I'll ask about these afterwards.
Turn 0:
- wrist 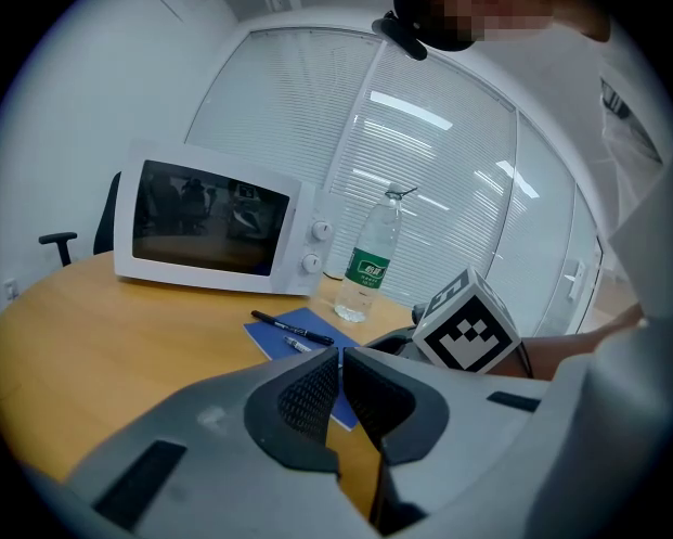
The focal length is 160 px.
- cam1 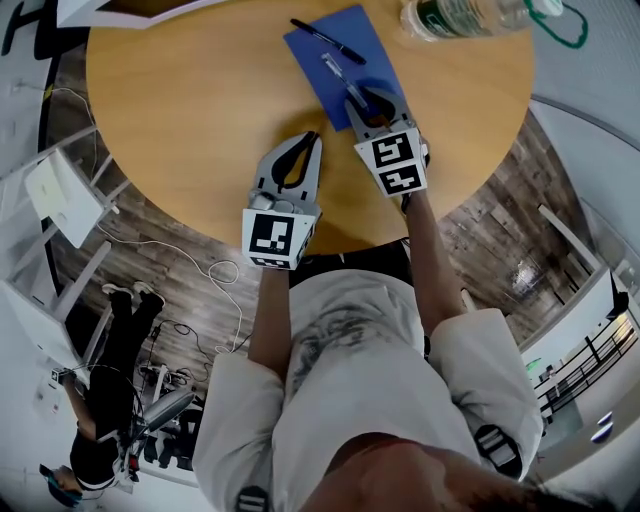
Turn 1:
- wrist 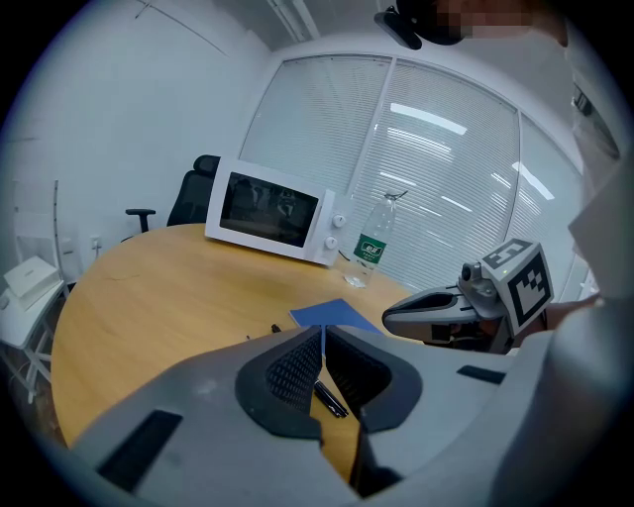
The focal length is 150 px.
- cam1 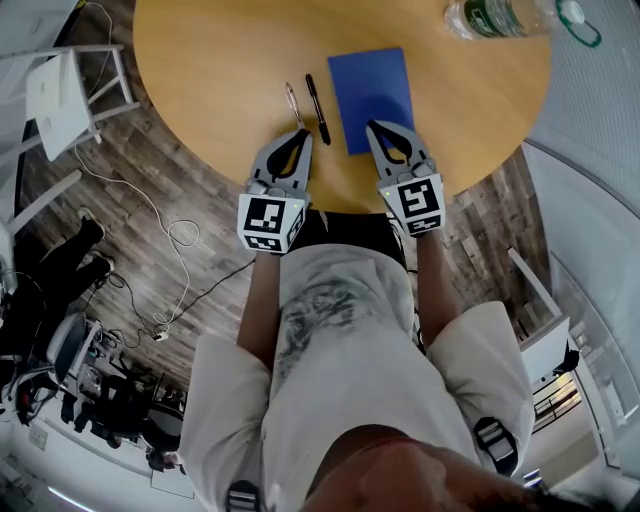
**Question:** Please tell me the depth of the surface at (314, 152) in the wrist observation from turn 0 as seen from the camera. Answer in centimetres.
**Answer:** Approximately 73.5cm.

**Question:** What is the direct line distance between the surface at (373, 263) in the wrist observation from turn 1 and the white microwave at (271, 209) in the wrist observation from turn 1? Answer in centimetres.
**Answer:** Roughly 34.8cm.

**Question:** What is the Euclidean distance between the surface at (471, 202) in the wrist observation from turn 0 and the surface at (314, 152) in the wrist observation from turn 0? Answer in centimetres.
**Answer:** Somewhere around 90.5cm.

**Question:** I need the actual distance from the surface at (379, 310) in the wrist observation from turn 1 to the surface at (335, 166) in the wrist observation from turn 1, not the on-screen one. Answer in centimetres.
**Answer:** It's about 91.3cm.

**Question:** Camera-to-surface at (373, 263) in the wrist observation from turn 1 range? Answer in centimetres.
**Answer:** Maybe 44.6cm.

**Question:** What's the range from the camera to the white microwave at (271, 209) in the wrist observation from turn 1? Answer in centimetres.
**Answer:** The depth is 41.7cm.

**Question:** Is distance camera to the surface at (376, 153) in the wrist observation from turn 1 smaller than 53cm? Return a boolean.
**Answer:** false

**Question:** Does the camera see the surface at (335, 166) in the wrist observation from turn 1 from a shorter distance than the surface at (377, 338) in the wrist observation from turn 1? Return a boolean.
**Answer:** false

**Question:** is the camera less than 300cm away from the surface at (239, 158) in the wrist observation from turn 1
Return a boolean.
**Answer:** true

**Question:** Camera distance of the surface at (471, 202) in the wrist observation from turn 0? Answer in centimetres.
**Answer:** Estimated at 73.9cm.

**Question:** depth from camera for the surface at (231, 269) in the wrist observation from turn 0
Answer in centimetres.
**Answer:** Maybe 27.8cm.

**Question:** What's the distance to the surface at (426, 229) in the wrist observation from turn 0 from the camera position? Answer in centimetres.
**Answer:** The surface at (426, 229) in the wrist observation from turn 0 sits about 78.6cm away.

